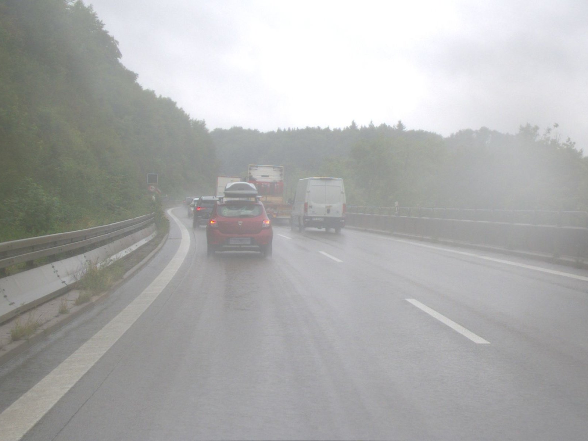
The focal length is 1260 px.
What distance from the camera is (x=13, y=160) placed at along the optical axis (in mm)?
35716

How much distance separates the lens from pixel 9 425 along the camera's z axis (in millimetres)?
8562

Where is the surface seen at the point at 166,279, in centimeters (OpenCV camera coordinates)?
(-241, 111, 2376)

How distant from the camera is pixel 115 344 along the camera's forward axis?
43.3 ft

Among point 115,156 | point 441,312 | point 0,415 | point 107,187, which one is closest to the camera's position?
point 0,415

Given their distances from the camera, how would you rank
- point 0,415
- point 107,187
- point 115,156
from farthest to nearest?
point 115,156
point 107,187
point 0,415

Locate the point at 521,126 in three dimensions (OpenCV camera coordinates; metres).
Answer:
(5.52, -2.27, 30.57)

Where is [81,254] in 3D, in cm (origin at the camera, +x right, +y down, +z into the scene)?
(-367, 59, 2176)

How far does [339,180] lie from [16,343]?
44.9 metres

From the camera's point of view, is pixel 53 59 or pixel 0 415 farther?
pixel 53 59

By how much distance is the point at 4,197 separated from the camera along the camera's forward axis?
29.5m

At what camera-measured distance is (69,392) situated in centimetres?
998

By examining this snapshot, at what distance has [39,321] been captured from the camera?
13.3 meters

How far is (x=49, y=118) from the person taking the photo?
5255 centimetres

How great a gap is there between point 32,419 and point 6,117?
116ft

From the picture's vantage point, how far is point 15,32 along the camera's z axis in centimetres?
5682

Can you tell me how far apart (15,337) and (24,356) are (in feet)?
3.57

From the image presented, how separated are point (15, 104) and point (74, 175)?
11.8 ft

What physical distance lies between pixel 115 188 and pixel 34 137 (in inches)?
403

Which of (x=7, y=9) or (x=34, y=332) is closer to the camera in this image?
(x=34, y=332)

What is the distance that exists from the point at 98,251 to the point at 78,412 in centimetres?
1492

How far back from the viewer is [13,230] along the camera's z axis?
25496mm

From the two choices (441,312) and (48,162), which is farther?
(48,162)
